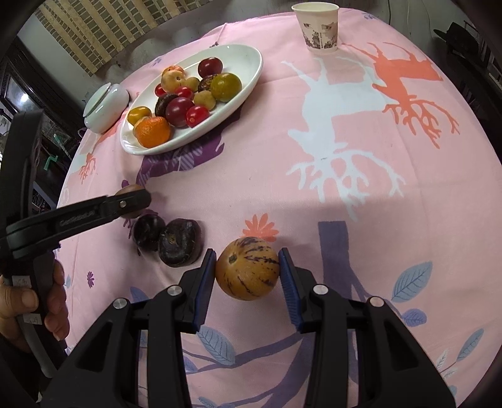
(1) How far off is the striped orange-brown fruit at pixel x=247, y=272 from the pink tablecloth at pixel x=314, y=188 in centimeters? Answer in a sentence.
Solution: From the pink tablecloth at pixel x=314, y=188 to the striped orange-brown fruit at pixel x=247, y=272 it is 9.7 cm.
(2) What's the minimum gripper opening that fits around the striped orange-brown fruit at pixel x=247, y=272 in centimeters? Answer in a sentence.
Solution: The striped orange-brown fruit at pixel x=247, y=272 measures 3.8 cm across.
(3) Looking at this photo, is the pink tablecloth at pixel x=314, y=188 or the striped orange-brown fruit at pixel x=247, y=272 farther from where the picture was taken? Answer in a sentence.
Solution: Of the pink tablecloth at pixel x=314, y=188 and the striped orange-brown fruit at pixel x=247, y=272, the more distant from the viewpoint is the pink tablecloth.
